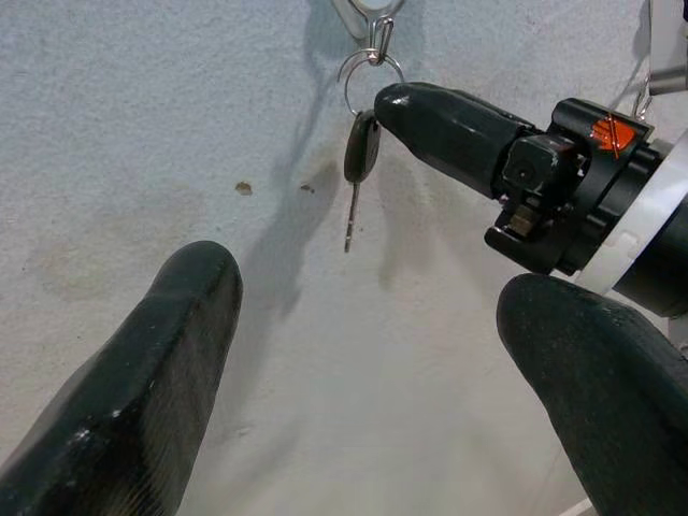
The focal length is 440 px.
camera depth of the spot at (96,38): 154 mm.
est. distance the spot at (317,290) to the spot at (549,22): 197 mm.
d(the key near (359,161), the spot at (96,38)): 117 mm.
